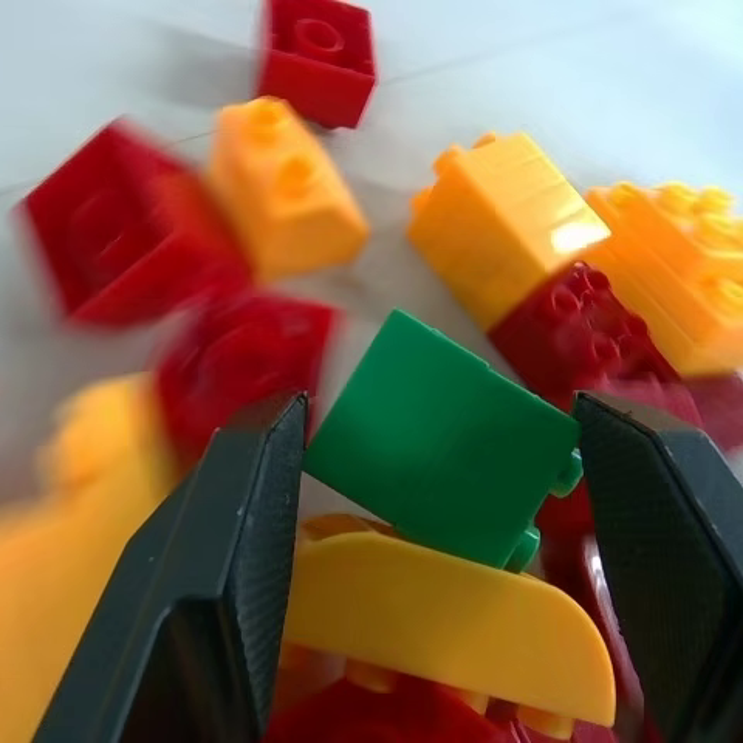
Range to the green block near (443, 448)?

About 10.0 cm

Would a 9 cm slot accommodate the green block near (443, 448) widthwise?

Yes

